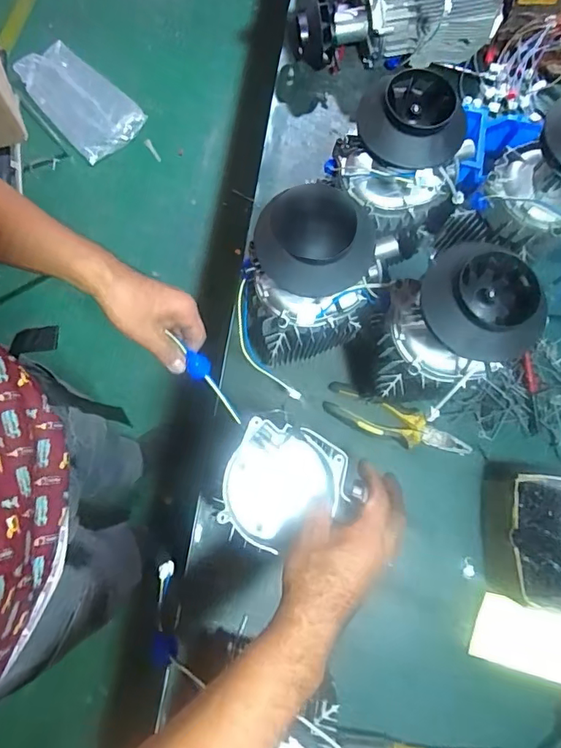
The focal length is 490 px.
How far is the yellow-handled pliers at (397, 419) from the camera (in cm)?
68.0
